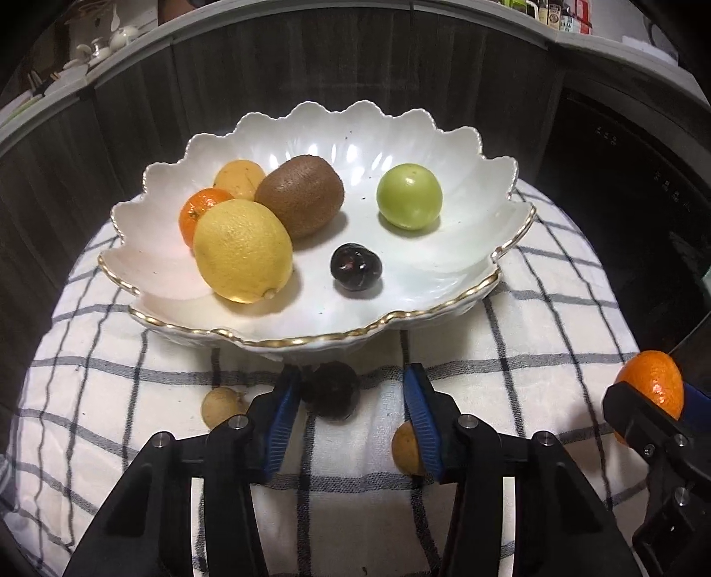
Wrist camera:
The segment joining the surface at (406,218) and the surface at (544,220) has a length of 0.178 m.
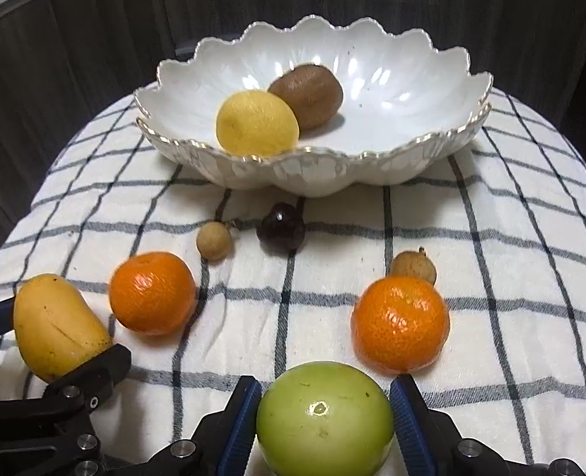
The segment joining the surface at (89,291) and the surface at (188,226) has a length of 0.083 m.
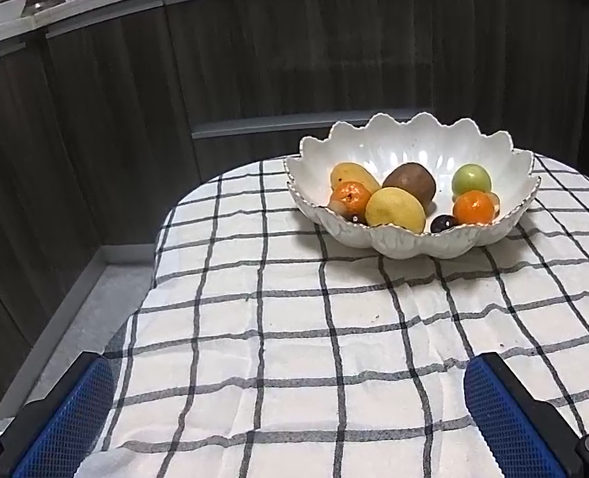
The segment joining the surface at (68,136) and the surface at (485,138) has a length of 1.039 m.
